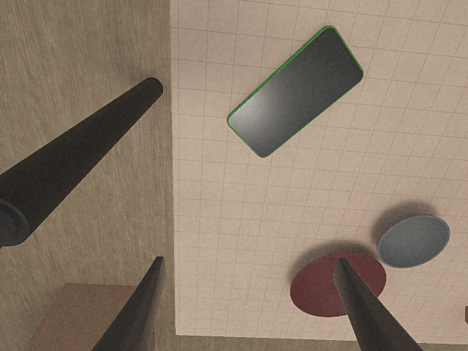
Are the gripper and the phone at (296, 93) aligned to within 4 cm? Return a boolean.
False
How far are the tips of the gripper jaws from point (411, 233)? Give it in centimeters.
~38.9 cm.
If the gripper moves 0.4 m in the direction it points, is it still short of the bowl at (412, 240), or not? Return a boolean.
False
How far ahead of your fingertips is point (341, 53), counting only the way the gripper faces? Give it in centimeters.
~22.0 cm.
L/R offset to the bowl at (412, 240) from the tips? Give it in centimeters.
Right 27.1 cm.
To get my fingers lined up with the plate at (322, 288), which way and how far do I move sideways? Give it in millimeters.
Right 146 mm.
